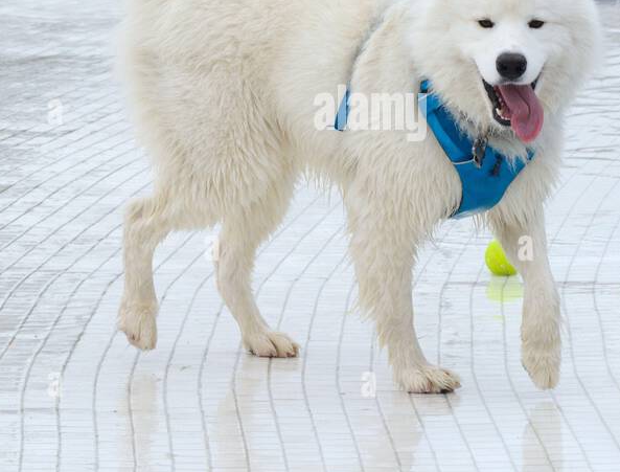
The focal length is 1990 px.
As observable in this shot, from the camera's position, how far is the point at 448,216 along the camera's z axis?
15.7 ft

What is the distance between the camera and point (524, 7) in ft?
14.6

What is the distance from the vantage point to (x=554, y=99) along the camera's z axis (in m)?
4.64

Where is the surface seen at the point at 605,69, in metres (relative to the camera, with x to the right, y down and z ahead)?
(1.37, -0.77, 9.20)

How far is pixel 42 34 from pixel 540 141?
5.79 m

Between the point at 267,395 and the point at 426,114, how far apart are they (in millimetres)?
776

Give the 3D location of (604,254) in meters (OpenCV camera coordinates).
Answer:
(0.90, 0.06, 6.05)

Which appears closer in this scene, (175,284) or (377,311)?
(377,311)

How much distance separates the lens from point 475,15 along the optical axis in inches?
177

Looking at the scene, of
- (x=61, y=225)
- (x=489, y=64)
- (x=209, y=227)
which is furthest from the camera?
(x=61, y=225)

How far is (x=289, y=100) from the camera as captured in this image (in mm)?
4897

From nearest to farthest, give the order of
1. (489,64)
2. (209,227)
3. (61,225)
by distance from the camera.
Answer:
(489,64) → (209,227) → (61,225)

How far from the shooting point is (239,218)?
16.6 ft

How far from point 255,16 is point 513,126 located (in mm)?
812

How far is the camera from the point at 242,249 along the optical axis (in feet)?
16.9

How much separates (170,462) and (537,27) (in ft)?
4.17

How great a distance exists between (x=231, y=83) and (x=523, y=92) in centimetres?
82

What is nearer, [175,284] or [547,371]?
[547,371]

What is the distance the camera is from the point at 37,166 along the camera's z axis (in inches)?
287

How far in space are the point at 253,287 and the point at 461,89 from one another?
1.30m

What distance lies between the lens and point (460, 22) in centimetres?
452

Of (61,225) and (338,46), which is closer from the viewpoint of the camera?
(338,46)

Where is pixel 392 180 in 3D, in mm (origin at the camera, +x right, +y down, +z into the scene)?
(196, -131, 4721)
